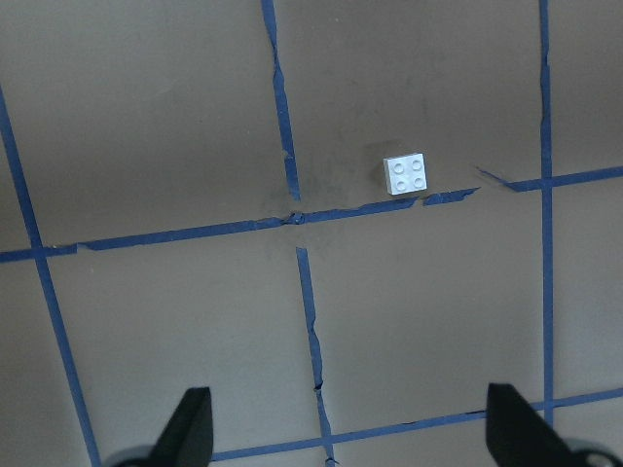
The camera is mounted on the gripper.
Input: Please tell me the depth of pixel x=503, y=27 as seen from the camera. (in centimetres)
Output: 39.7 cm
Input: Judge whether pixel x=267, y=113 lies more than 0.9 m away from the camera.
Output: no
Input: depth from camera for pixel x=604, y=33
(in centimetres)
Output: 40.3 cm
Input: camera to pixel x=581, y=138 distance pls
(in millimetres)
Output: 422 mm
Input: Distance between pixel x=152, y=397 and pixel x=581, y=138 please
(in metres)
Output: 0.486 m
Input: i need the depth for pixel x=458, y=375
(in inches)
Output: 18.3 in
